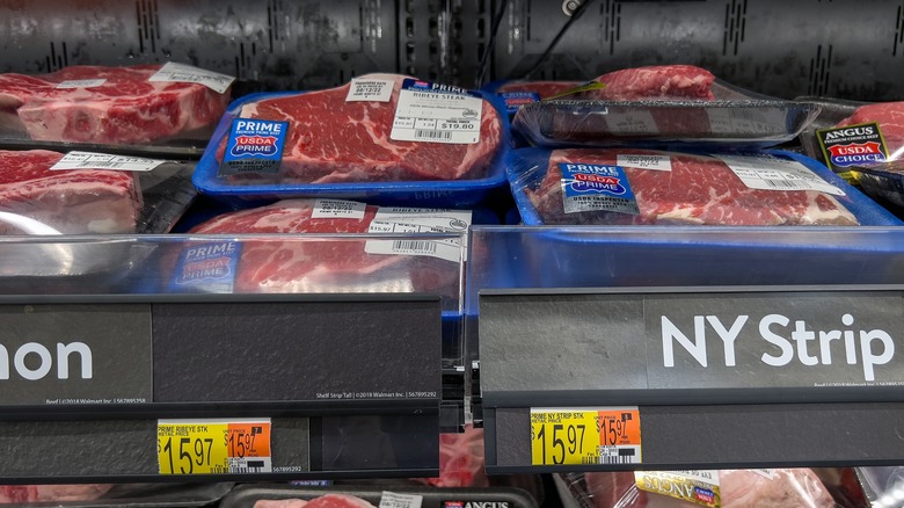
- length the stacked meat package located at (673, 155) please
(Unit: m) Roughly is fine. Tell me briefly.
- The overall length of the stacked meat package located at (673, 155) works out to 0.26 meters.
- Give an estimate of the overall length of the red raw meat located at (686, 195). (Unit: m) Roughly is fine. Tell me briefly.
- Judging from the image, the red raw meat located at (686, 195) is about 0.21 meters long.
- Find the depth of the packaged steak located at (680, 187). (Unit: m) Roughly is fine. Tell me briefly.
- Along the camera's viewing axis, the packaged steak located at (680, 187) is 0.75 meters out.
- So how long's the packaged steak located at (680, 187), in m? Roughly is fine. Tell me briefly.
- Physically, the packaged steak located at (680, 187) is about 0.25 meters in length.
- Determine the length of the price 15.97 tag located at (585, 436). (Unit: m) Roughly is fine. Tell me briefly.
- The longest measurement of the price 15.97 tag located at (585, 436) is around 0.06 meters.
